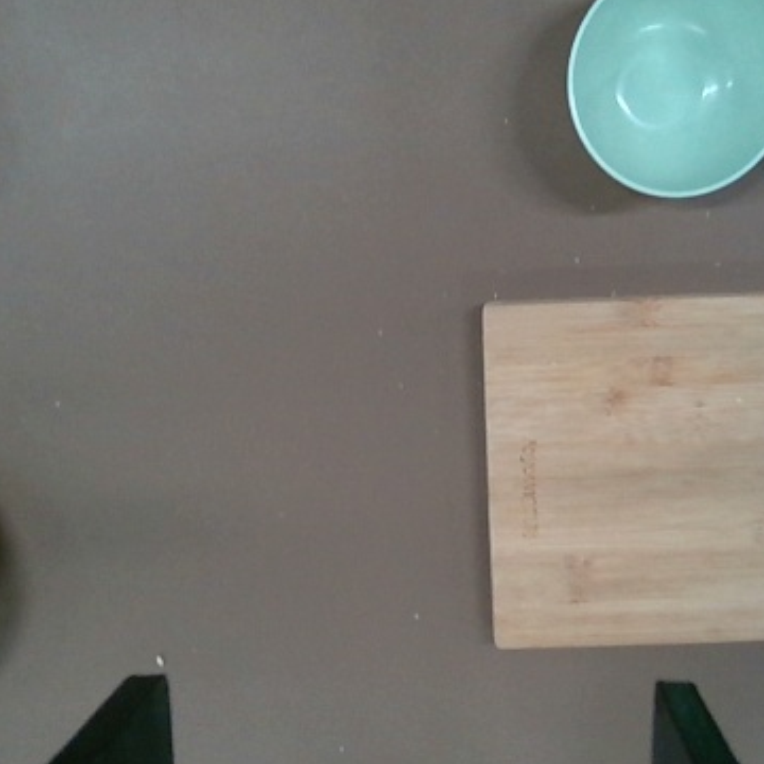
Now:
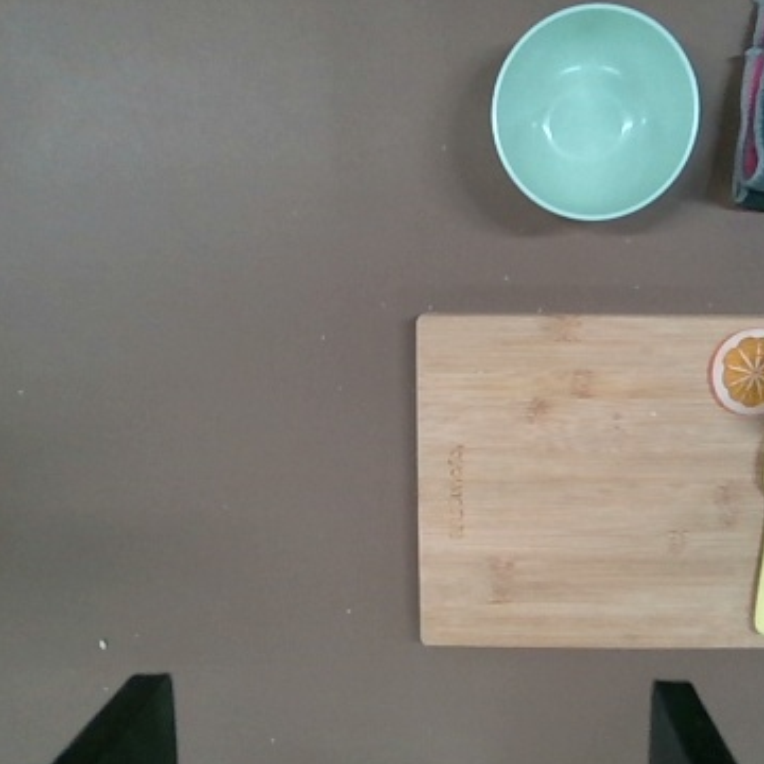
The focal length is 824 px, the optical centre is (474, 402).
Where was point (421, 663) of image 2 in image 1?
[495, 666]
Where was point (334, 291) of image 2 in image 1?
[391, 282]
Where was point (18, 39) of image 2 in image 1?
[31, 19]
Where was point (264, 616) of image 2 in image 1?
[328, 625]
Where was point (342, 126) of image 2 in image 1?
[394, 101]
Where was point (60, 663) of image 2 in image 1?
[116, 681]
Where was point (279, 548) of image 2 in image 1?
[341, 555]
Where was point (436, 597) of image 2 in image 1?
[510, 599]
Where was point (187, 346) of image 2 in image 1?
[235, 348]
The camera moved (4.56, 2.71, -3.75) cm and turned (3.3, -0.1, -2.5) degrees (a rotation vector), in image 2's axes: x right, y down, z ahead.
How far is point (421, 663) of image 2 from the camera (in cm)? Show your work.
In image 1: (495, 666)
Lens distortion: small
Corrected for the turn = (495, 666) rotated by (-3.3, 0.1, 2.5) degrees = (484, 720)
Shift in x = 484 - 421 = 63 px
Pixels from centre = 484 - 474 = 10 px
Depth = (focal length * move right - pixels from centre * move ahead) / shift = (824 * 4.56 - 10 * (-3.75)) / 63 = (3757.44 - (-37.5)) / 63 = 3794.94 / 63 = 60.2 cm
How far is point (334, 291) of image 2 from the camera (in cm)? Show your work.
In image 1: (391, 282)
Lens distortion: small
Corrected for the turn = (391, 282) rotated by (-3.3, 0.1, 2.5) degrees = (397, 327)
Shift in x = 397 - 334 = 63 px
Pixels from centre = 397 - 474 = -77 px
Depth = (focal length * move right - pixels from centre * move ahead) / shift = (824 * 4.56 - (-77) * (-3.75)) / 63 = (3757.44 - 288.75) / 63 = 3468.69 / 63 = 55.1 cm
